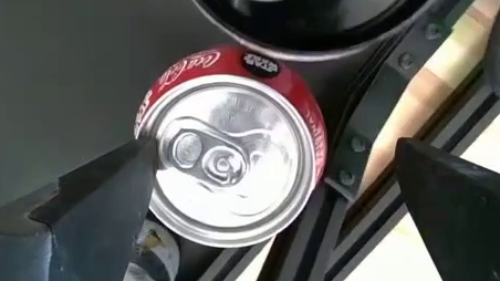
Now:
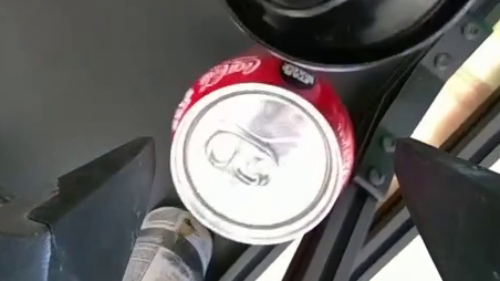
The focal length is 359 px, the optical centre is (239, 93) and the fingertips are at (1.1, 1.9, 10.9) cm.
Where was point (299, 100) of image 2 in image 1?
[267, 90]
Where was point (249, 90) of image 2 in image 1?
[211, 82]
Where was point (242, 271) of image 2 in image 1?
[217, 277]
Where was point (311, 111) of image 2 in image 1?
[281, 101]
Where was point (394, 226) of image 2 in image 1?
[363, 226]
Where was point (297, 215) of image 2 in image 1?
[269, 215]
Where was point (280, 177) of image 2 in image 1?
[251, 174]
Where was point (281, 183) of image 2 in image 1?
[252, 180]
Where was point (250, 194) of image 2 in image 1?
[220, 194]
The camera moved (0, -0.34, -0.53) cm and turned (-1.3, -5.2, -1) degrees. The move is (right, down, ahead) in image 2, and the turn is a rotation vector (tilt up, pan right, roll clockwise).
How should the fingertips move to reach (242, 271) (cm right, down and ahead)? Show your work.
Match in image 1: (217, 277)
Lens distortion: small
Without the rotation = (217, 277) rotated by (1.3, 5.2, 1) degrees = (247, 266)
Parallax in x = 247 − 242 = 5 px, too small to triangulate
Depth by eye ≈ 25.6 cm
Right of the camera = (x − centre x) × depth / focal length = (242 − 239) × 25.6 / 359 = 0.2 cm
Down from the camera = (y − centre y) × depth / focal length = (271 − 93) × 25.6 / 359 = 12.7 cm
From the fingertips = (right, down, depth) − fingertips = (0.2, 12.7, 25.6) − (1.1, 1.9, 10.9) = (-0.9, 10.8, 14.7) cm
If I closed now, would that point be between the fingertips? no
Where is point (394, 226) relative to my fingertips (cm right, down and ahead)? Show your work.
Match in image 1: (363, 226)
Lens distortion: small
Without the rotation = (363, 226) rotated by (1.3, 5.2, 1) degrees = (397, 224)
Parallax in x = 397 − 394 = 3 px, too small to triangulate
Depth by eye ≈ 22.8 cm
Right of the camera = (x − centre x) × depth / focal length = (394 − 239) × 22.8 / 359 = 9.8 cm
Down from the camera = (y − centre y) × depth / focal length = (226 − 93) × 22.8 / 359 = 8.4 cm
From the fingertips = (right, down, depth) − fingertips = (9.8, 8.4, 22.8) − (1.1, 1.9, 10.9) = (8.7, 6.5, 11.9) cm
If I closed now, would that point be between the fingertips? no
